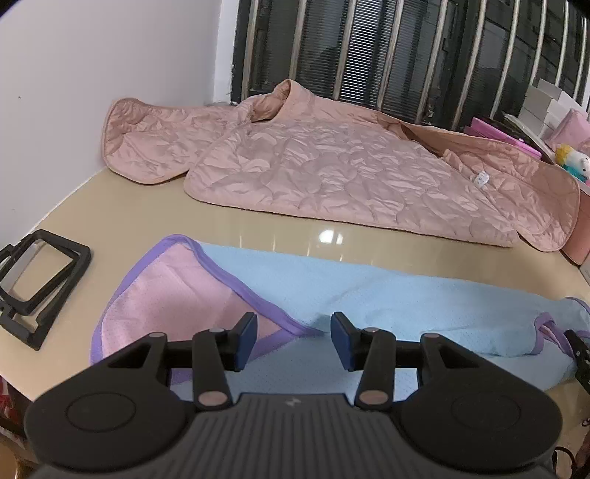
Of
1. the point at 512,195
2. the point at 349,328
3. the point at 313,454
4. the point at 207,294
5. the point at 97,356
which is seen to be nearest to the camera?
the point at 313,454

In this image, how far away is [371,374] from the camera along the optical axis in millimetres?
68

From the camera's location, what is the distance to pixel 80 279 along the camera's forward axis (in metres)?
0.193

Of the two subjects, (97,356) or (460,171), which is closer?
(97,356)

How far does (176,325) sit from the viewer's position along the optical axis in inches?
7.14

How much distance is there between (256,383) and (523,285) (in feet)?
1.123

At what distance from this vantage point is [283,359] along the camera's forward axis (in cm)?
17.0

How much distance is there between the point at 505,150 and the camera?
485 mm

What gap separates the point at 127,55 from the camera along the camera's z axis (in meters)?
0.320

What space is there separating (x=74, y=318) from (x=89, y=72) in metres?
0.353

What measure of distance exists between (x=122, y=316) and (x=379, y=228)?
27.6 cm

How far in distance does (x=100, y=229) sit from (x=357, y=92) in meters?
0.768

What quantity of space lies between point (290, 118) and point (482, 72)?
0.664 m

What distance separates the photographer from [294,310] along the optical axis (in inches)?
7.80

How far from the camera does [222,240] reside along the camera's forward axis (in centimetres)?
26.0

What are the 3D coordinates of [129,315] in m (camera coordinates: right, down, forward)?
(-0.123, 0.049, 0.176)

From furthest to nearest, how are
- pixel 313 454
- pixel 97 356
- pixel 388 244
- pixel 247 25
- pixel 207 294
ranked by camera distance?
pixel 247 25, pixel 388 244, pixel 207 294, pixel 97 356, pixel 313 454

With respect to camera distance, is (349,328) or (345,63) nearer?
(349,328)

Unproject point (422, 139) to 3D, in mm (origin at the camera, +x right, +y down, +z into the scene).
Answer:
(343, -299, 639)

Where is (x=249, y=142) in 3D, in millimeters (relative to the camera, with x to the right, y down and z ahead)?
(-77, -188, 445)

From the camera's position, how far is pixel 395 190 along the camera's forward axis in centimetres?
38.8

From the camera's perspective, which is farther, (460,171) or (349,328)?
(460,171)

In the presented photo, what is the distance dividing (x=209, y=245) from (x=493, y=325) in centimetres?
26.9
